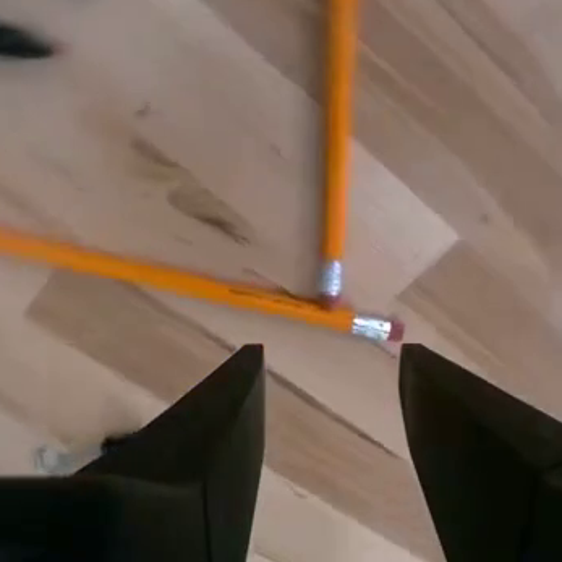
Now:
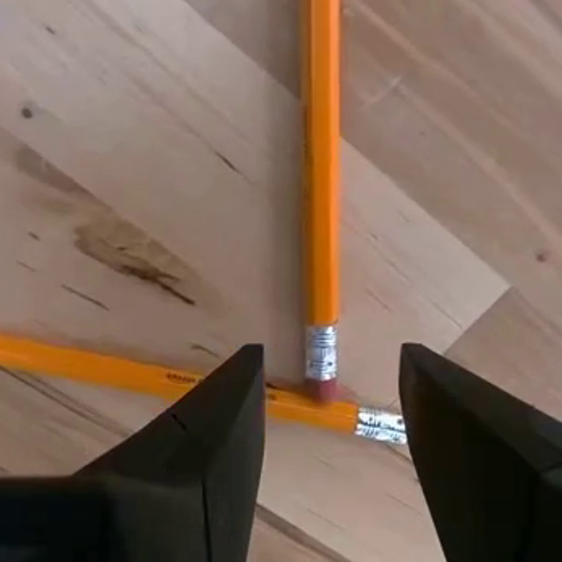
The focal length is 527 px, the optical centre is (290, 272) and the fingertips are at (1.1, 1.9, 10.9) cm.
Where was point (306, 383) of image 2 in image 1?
[319, 297]
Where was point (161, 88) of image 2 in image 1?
[234, 100]
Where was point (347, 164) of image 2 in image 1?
[353, 153]
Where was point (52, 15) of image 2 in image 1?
[163, 53]
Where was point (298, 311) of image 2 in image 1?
[317, 249]
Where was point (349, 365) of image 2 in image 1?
[349, 286]
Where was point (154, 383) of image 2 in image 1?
[220, 295]
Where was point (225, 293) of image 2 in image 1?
[268, 236]
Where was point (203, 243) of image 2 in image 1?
[254, 203]
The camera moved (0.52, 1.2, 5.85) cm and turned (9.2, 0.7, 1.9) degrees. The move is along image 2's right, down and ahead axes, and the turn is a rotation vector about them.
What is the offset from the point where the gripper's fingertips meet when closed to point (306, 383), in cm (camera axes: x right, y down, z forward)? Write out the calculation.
In image 1: (319, 297)
Lens distortion: small
With the camera's turn undone = (319, 297) rotated by (-9.2, -0.7, -1.9) degrees = (315, 382)
Disparity in x = 315 − 306 = 9 px, too small to triangulate
Depth by eye ≈ 12.9 cm
Right of the camera = (x − centre x) × depth / focal length = (306 − 290) × 12.9 / 527 = 0.4 cm
Down from the camera = (y − centre y) × depth / focal length = (383 − 272) × 12.9 / 527 = 2.7 cm
From the fingertips = (right, down, depth) − fingertips = (0.4, 2.7, 12.9) − (1.1, 1.9, 10.9) = (-0.7, 0.8, 2.0) cm
Between the fingers? no
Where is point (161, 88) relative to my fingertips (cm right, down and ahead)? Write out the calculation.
In image 1: (234, 100)
Lens distortion: small
With the camera's turn undone = (234, 100) rotated by (-9.2, -0.7, -1.9) degrees = (226, 191)
Disparity in y = 191 − 88 = 103 px
Pixels from centre = 191 − 272 = -81 px
Depth = (focal length × move down − pixels from centre × move ahead) / disparity = (527 × 1.2 − (-81) × 5.85) / 103 = (632.4 − (-473.85)) / 103 = 1106.25 / 103 = 10.7 cm
Right of the camera = (x − centre x) × depth / focal length = (161 − 290) × 10.7 / 527 = -2.6 cm
Down from the camera = (y − centre y) × depth / focal length = (88 − 272) × 10.7 / 527 = -3.7 cm
From the fingertips = (right, down, depth) − fingertips = (-2.6, -3.7, 10.7) − (1.1, 1.9, 10.9) = (-3.7, -5.6, -0.2) cm
Between the fingers? no
